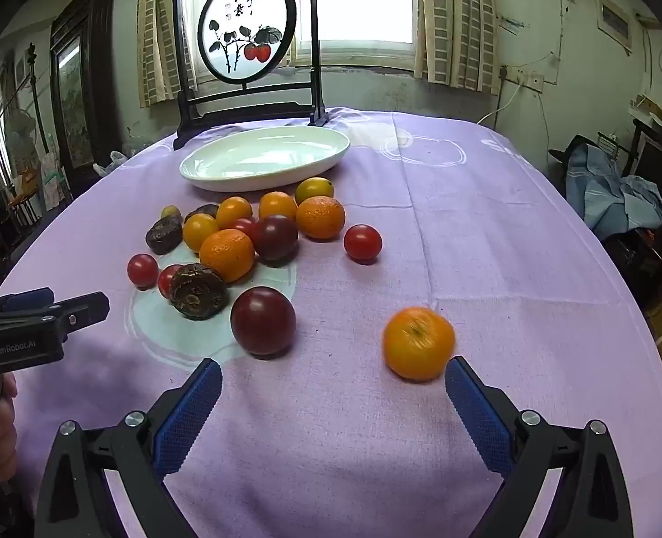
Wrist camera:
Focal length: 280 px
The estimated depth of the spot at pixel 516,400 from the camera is 4.9 inches.
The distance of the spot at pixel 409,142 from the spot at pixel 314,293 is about 14.9 inches.
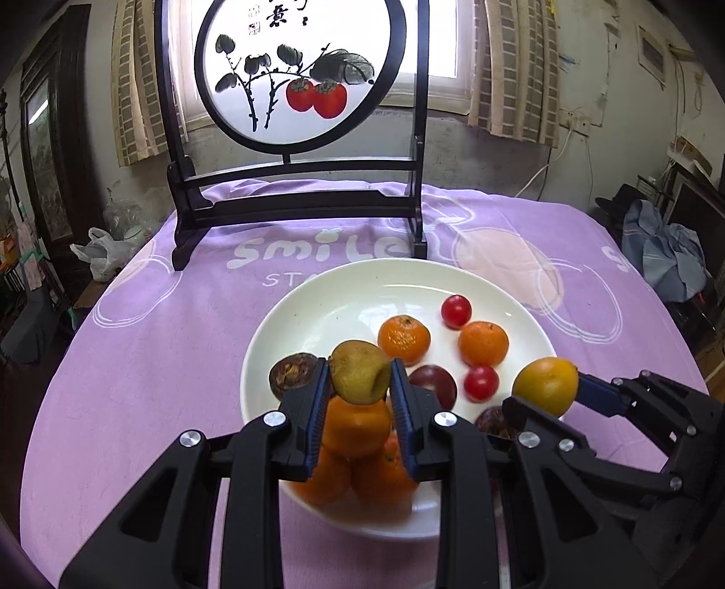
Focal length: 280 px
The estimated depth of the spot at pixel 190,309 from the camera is 10.8 inches.
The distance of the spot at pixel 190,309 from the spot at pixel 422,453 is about 11.7 inches.
